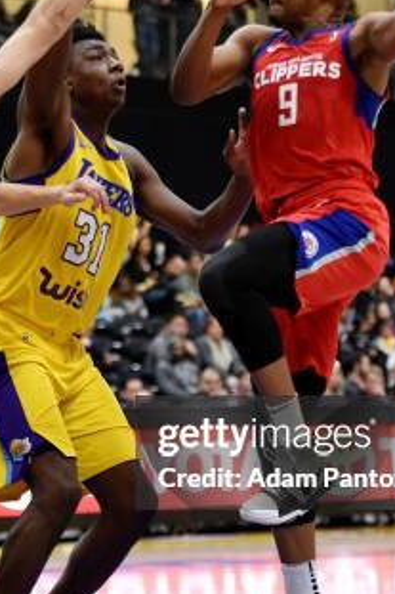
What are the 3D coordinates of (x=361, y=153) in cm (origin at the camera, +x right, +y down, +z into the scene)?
(59, -51, 694)

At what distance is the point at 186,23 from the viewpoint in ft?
79.1

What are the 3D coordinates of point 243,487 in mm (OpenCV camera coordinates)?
(400, 1664, 16939)

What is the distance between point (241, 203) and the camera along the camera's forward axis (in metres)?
7.47

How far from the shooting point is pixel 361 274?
22.2 ft

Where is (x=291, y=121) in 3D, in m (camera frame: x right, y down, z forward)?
(0.33, -0.62, 6.86)

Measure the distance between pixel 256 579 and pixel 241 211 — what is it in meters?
5.55

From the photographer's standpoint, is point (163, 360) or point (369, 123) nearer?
point (369, 123)

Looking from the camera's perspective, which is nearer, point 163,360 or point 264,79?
point 264,79

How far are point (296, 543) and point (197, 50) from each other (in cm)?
180

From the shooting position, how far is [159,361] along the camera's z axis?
17.8 metres

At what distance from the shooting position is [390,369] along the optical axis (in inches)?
783

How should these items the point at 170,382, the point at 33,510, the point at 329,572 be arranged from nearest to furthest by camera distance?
1. the point at 33,510
2. the point at 329,572
3. the point at 170,382

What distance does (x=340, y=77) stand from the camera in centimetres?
685

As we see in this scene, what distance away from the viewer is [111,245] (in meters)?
6.94

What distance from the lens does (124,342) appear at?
1863 centimetres

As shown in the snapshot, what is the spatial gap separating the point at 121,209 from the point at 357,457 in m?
11.2

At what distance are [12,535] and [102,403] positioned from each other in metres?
0.61

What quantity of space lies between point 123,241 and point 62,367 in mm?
537

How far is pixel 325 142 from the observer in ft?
22.5

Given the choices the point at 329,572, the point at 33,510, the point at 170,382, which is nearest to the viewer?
the point at 33,510

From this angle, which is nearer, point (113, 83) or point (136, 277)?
point (113, 83)

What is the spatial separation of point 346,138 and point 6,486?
1.71 metres
